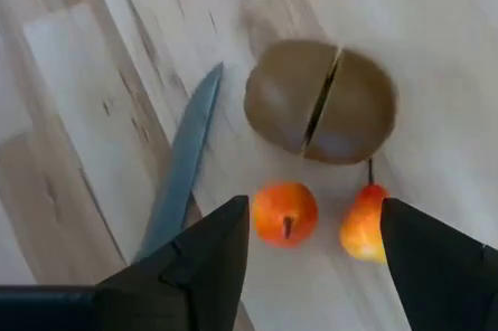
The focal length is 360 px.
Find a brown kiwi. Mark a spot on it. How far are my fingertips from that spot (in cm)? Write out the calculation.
Where the fingertips would meet: pixel (319, 221), depth: about 11.0 cm
Brown kiwi: pixel (319, 102), depth: about 14.2 cm
Forward = object depth - fingertip depth = 14.2 - 11.0 = 3.2 cm
Right of the fingertips: about 0.3 cm
Down from the fingertips: about -4.1 cm
Distance = sqrt(forward^2 + right^2 + down^2) = sqrt(3.2^2 + 0.3^2 + (-4.1)^2) = 5.2 cm
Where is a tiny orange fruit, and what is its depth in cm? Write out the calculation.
Position in the image: (284, 206)
Edges: (284, 182), (284, 247)
Size in the image = 247 - 182 = 65 px
Real size: about 2.9 cm
Distance = focal length * real size / size in the image = 360 * 2.9 / 65 = 16.1 cm
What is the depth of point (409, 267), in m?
0.086
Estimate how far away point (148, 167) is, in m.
0.182
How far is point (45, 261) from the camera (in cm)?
17.8
